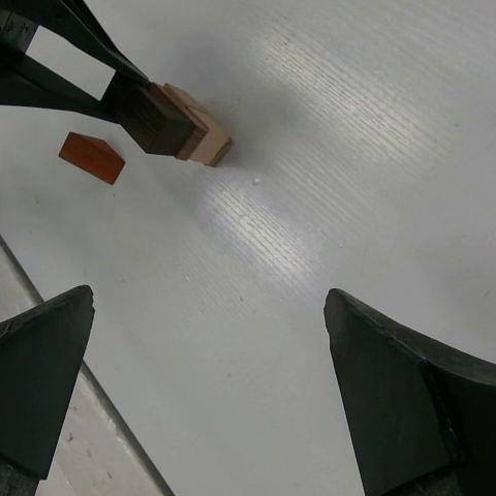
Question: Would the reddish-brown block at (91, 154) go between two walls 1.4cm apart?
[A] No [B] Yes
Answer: A

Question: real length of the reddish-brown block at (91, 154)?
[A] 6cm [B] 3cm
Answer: A

